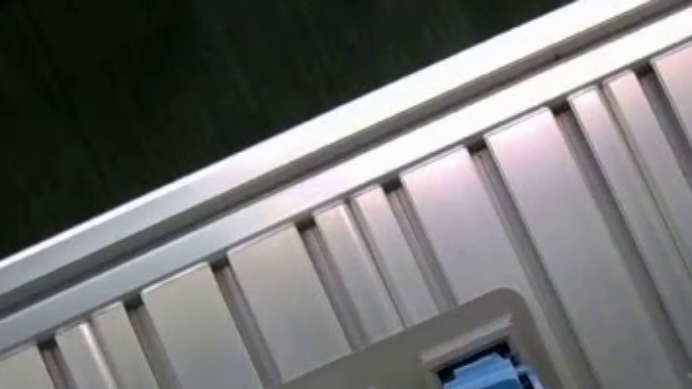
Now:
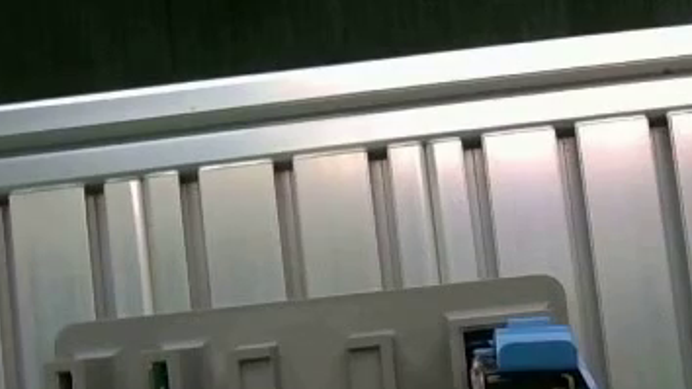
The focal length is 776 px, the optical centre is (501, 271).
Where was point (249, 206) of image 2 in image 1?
[199, 311]
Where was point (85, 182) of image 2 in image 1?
[36, 340]
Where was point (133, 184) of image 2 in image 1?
[83, 327]
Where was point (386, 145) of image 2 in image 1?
[310, 213]
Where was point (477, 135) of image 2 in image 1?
[395, 176]
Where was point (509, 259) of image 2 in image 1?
[461, 283]
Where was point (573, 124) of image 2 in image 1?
[482, 136]
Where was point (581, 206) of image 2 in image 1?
[514, 211]
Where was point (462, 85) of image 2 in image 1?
[364, 132]
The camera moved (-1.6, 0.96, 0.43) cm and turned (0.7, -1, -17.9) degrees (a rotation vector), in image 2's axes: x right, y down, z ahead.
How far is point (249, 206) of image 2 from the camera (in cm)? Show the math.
Same point in image 1: (199, 311)
Lens distortion: small
Corrected for the turn = (199, 311) rotated by (-0.7, 1, 17.9) degrees = (215, 228)
Disparity in x = 215 - 249 = -34 px
Pixels from centre = 215 - 501 = -286 px
Depth = (focal length × move right - pixels from centre × move ahead) / disparity = (776 × (-1.6) - (-286) × 0.43) / (-34) = (-1241.6 - (-122.98)) / (-34) = -1118.62 / (-34) = 32.9 cm
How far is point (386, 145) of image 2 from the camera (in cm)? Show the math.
Same point in image 1: (310, 213)
Lens distortion: small
Corrected for the turn = (310, 213) rotated by (-0.7, 1, 17.9) degrees = (350, 169)
Disparity in x = 350 - 386 = -36 px
Pixels from centre = 350 - 501 = -151 px
Depth = (focal length × move right - pixels from centre × move ahead) / disparity = (776 × (-1.6) - (-151) × 0.43) / (-36) = (-1241.6 - (-64.93)) / (-36) = -1176.67 / (-36) = 32.7 cm
